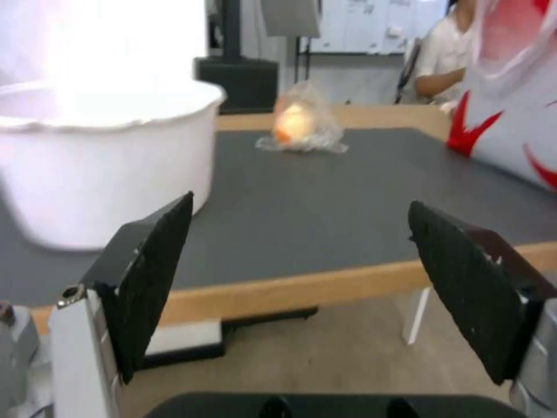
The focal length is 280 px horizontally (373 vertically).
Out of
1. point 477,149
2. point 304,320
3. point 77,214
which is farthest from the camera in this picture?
point 304,320

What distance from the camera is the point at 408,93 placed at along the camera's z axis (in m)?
2.16

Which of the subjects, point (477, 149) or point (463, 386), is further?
point (463, 386)

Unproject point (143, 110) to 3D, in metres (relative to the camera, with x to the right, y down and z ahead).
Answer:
(-0.191, -0.105, 0.398)

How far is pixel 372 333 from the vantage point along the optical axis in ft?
4.13

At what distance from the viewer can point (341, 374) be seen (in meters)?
1.10

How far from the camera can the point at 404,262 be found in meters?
0.28

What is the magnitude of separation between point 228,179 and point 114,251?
0.33m

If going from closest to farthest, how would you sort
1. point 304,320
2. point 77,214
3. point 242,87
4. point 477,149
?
point 77,214, point 477,149, point 242,87, point 304,320

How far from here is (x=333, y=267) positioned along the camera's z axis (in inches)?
10.83

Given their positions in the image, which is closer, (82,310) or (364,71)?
(82,310)

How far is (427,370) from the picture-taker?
1132 mm

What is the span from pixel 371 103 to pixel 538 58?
10.487ft

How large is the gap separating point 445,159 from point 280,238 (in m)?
0.38

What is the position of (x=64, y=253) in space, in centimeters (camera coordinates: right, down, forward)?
(-20.1, 3.2, 26.2)

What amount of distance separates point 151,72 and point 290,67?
2408mm

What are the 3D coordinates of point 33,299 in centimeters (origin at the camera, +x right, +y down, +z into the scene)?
(-19.1, 5.4, 21.8)

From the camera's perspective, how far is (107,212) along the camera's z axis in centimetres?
25.4

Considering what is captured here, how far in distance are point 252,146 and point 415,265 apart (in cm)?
33.5

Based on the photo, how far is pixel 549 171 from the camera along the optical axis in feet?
1.25

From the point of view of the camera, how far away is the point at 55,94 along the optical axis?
34.0 cm

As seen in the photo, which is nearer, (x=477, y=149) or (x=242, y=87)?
(x=477, y=149)

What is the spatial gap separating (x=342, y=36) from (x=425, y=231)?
307.7 cm
